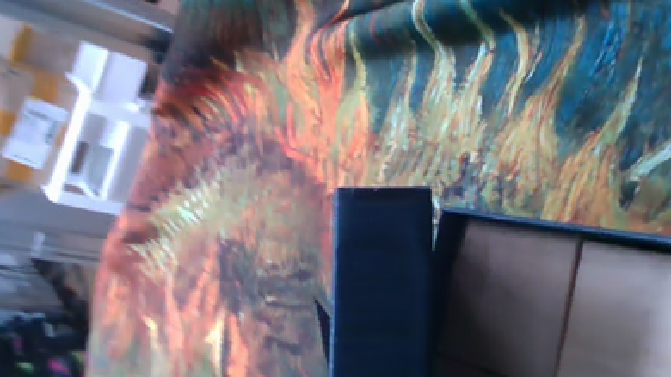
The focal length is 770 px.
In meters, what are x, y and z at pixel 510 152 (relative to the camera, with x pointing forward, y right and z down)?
(0.391, 0.089, -0.018)

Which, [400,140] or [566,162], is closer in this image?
[566,162]

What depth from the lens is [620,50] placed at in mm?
353

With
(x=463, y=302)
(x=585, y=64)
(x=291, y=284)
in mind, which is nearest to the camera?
(x=463, y=302)

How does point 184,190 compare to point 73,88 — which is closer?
point 184,190

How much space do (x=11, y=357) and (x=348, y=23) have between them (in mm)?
2523

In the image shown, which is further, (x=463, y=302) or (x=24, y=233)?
(x=24, y=233)

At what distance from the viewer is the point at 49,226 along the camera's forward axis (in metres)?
1.942

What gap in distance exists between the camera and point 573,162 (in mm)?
357

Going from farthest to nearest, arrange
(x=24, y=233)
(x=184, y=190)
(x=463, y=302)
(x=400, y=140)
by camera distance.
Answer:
(x=24, y=233), (x=184, y=190), (x=400, y=140), (x=463, y=302)

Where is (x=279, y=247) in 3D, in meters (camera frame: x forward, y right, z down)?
(0.538, -0.038, 0.040)

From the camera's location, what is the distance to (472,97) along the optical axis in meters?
0.421

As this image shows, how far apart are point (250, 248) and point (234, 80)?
0.445ft

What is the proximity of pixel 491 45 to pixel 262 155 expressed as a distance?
0.218 m

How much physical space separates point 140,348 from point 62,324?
7.792 feet

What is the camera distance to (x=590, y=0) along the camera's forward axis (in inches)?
14.22

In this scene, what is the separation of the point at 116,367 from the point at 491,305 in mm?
468

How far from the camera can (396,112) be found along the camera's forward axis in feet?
1.536

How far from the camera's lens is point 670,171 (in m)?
0.319

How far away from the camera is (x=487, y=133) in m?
0.407

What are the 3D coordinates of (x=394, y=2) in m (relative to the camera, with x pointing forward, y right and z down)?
(0.464, 0.035, -0.110)

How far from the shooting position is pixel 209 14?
575 millimetres

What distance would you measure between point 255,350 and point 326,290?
0.085 m
